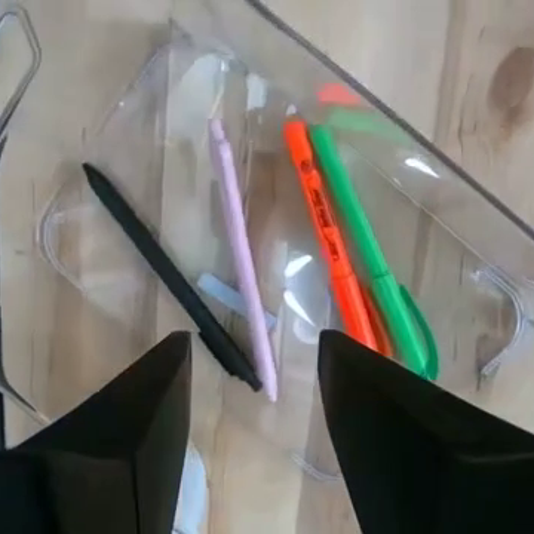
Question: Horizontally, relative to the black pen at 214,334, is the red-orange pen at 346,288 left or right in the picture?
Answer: Right

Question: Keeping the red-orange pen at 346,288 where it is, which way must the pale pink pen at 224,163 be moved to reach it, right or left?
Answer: Right

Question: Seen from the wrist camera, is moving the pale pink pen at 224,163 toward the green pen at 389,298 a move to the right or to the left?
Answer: Right

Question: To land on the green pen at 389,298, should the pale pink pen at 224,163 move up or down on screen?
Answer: Down

